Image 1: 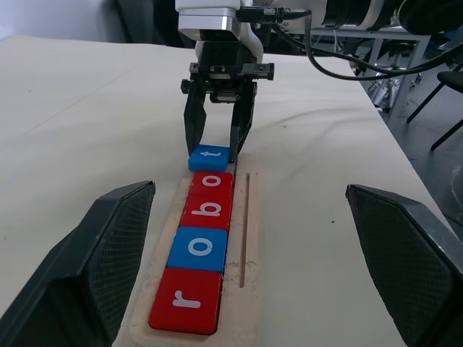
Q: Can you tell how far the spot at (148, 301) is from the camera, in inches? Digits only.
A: 5.8
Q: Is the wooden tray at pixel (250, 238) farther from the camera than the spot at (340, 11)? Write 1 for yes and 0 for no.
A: 0
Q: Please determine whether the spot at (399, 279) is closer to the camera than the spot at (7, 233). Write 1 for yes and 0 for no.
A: 1
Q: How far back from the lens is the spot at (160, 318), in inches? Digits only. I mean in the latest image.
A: 5.4
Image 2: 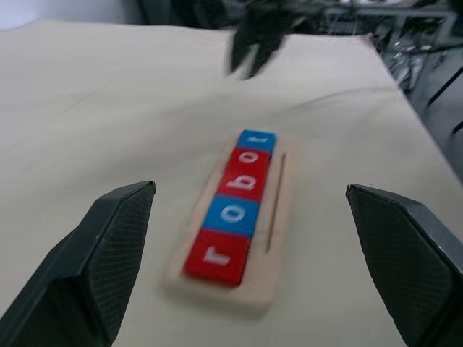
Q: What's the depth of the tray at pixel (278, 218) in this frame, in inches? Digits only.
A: 7.5
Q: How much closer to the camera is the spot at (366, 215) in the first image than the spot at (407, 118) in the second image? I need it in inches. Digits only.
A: 9.5
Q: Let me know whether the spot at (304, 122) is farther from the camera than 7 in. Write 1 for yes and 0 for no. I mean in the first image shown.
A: 1
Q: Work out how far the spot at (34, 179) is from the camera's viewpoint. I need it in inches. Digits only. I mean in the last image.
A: 9.1
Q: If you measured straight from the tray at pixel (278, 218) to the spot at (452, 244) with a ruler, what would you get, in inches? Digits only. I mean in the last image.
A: 5.1
